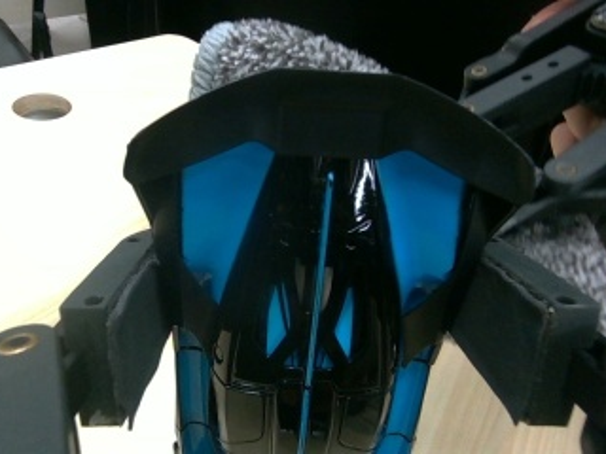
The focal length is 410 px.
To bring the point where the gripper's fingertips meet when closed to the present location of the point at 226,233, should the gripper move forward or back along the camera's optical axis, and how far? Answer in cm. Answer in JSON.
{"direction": "back", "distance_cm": 3.8}

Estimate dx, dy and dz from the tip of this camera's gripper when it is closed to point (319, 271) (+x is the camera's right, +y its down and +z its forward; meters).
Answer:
(0.003, 0.001, -0.035)

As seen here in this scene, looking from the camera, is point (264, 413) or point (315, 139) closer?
point (315, 139)

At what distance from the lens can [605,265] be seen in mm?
123

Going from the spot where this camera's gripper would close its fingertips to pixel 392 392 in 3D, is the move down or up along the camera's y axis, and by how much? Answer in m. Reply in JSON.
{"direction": "down", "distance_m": 0.027}

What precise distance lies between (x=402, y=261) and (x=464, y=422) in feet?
0.703

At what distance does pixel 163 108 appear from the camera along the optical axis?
1.327 feet

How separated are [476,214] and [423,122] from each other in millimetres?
21

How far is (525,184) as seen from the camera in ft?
0.241

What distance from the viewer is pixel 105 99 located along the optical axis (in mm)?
390

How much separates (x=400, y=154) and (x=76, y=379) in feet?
0.210

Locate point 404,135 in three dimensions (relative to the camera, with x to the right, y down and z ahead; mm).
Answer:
(16, -14, 66)

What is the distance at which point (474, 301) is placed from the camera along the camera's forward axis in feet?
0.263

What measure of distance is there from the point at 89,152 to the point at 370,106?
0.329 m

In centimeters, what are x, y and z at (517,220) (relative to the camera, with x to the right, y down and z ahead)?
(6.2, -0.2, 12.5)

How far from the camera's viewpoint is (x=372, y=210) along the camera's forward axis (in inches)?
3.00

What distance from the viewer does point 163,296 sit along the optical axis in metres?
0.083

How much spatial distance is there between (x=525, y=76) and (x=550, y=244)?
0.210ft

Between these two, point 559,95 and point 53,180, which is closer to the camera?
point 559,95

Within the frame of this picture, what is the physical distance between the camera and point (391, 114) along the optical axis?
0.064m

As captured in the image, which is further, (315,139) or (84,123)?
(84,123)

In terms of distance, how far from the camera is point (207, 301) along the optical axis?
3.12 inches

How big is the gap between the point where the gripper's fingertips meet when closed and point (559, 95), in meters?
0.112

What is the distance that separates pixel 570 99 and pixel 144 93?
1.252ft

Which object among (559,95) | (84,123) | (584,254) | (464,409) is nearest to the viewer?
(584,254)

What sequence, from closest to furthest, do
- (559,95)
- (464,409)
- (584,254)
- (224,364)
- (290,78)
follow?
(290,78), (224,364), (584,254), (559,95), (464,409)

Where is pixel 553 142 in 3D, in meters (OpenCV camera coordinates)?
(0.105, -0.035, 0.181)
